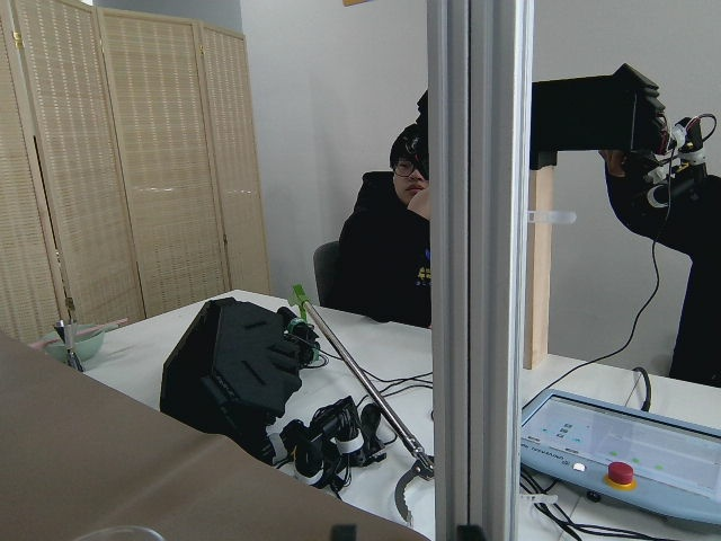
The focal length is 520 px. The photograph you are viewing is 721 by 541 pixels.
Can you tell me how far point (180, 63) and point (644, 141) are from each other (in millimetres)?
1799

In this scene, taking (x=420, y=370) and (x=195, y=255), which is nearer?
(x=420, y=370)

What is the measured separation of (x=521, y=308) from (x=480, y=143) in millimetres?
119

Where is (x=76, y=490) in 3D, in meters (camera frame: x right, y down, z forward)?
(-0.324, 0.252, 0.588)

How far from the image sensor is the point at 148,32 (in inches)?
76.64

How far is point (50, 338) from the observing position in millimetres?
1157

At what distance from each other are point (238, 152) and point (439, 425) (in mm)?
2147

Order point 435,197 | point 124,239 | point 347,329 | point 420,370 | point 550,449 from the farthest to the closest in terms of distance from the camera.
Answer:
point 124,239 > point 347,329 > point 420,370 > point 550,449 > point 435,197

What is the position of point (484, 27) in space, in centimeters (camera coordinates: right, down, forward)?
(7.8, -15.4, 33.2)

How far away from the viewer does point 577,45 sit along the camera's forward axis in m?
1.977

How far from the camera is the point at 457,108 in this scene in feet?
1.151

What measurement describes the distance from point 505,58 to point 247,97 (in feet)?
7.395

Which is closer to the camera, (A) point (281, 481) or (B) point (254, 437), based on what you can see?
(A) point (281, 481)

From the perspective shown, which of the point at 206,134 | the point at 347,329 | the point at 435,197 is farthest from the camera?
the point at 206,134

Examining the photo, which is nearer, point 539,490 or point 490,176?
point 490,176

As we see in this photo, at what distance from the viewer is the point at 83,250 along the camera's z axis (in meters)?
1.727

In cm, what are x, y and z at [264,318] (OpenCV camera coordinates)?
(-17.6, 8.9, 93.9)

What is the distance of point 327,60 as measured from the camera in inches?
105.03

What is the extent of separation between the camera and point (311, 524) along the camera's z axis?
1.699 feet

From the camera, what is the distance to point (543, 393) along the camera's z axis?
2.939 feet

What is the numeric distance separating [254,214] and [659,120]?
75.93 inches

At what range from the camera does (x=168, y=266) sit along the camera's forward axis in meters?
2.125

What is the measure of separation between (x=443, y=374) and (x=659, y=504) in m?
0.411
